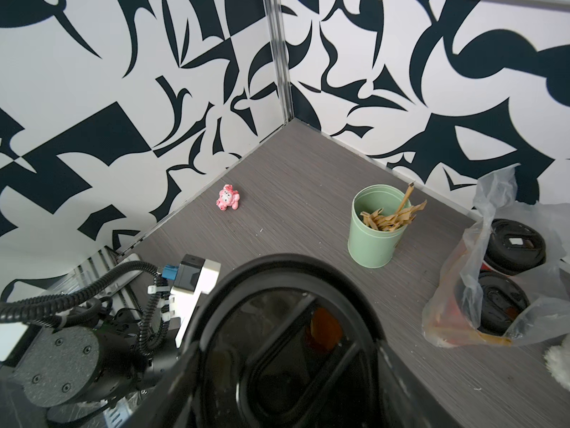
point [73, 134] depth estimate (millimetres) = 530
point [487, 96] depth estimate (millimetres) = 446
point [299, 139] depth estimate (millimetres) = 820
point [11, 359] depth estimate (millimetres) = 242
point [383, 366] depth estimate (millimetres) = 82
